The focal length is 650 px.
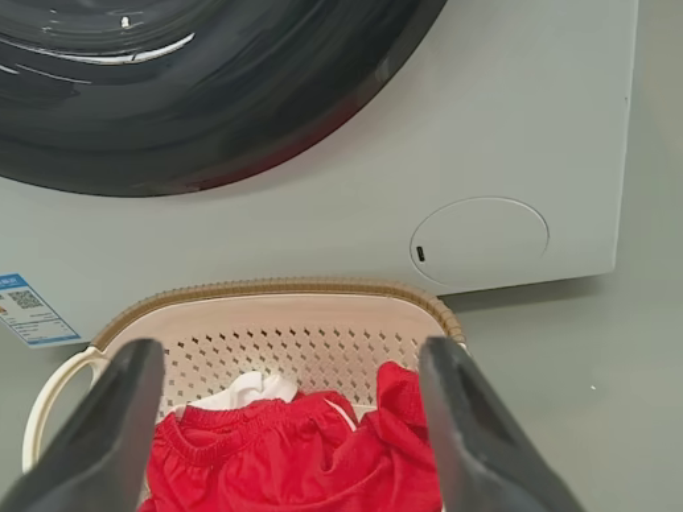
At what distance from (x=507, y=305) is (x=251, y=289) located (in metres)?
0.246

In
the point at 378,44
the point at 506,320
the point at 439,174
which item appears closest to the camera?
the point at 378,44

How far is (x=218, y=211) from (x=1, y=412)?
0.393 m

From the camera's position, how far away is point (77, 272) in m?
0.583

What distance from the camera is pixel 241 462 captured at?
18.75 inches

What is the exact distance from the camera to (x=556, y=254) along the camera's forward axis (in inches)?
21.59

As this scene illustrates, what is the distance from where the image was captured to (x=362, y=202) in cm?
51.4

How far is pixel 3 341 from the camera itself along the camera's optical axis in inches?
30.52

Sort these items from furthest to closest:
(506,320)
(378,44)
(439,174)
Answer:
(506,320)
(439,174)
(378,44)

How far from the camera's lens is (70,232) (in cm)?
54.9

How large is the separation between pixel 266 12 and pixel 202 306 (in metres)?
0.221

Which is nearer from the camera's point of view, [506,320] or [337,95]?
[337,95]

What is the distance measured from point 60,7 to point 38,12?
0.050ft

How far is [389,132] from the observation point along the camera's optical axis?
0.470 meters

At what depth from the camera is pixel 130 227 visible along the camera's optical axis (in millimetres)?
540

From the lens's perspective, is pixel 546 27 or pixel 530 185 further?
pixel 530 185

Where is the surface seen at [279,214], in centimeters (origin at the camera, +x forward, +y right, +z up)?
(52.3, -5.0, 3.2)

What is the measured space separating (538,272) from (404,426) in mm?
190

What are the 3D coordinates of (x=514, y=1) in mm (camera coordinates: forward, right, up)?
(410, 102, 149)

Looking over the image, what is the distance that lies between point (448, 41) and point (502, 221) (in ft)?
0.512

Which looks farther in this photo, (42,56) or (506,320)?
(506,320)

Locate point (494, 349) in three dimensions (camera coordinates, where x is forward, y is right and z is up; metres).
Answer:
(0.570, 0.134, -0.082)

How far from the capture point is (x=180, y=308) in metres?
0.508
